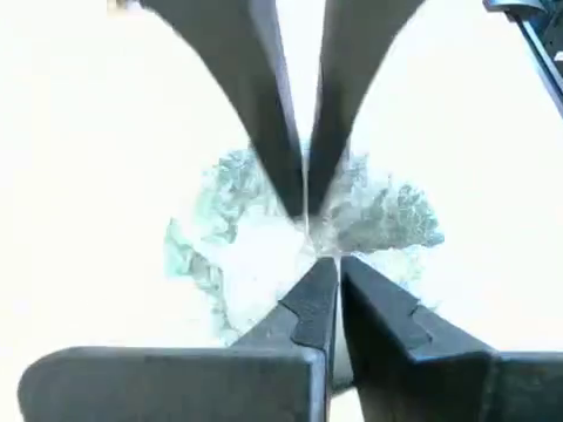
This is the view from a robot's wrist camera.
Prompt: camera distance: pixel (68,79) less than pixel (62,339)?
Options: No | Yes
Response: No

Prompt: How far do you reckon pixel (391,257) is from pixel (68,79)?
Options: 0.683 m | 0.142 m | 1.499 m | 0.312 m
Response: 0.312 m

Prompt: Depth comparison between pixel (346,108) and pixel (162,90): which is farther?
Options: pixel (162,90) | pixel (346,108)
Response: pixel (162,90)

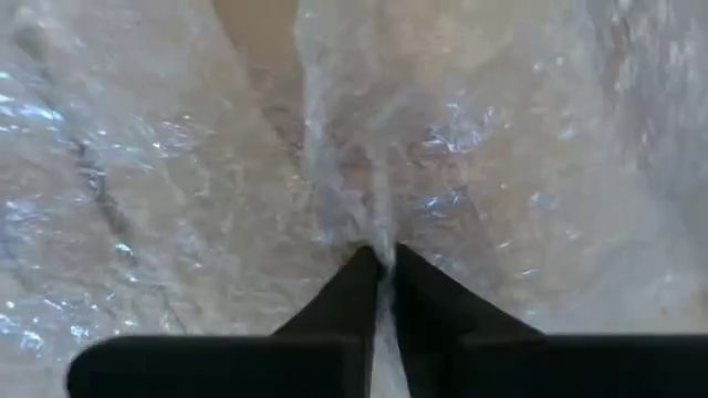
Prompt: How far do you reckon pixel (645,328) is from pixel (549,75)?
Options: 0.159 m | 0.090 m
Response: 0.090 m

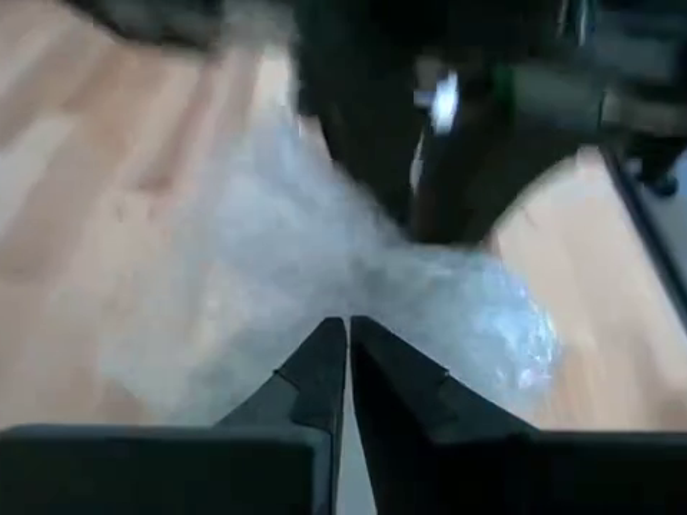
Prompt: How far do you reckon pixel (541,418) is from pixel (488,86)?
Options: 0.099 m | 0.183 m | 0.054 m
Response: 0.183 m

